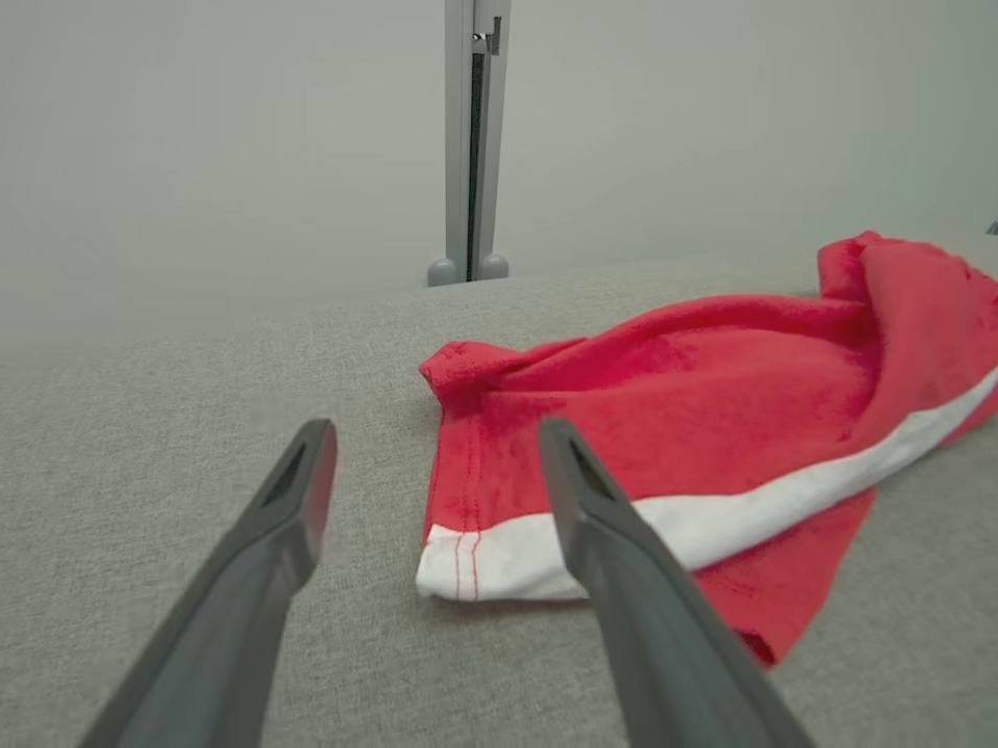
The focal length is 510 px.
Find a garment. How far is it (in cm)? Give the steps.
Position in the image: (719, 416)
Opposite edges: (685, 302), (780, 659)
Apparent size = √((780 - 685)² + (659 - 302)²) = 369 px
Real size ≈ 13.7 cm
Distance from the camera = focal length · real size / apparent size = 510 · 13.7 / 369 = 18.9 cm
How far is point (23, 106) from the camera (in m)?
0.466
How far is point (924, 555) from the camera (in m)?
0.182
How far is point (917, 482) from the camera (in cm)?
20.9
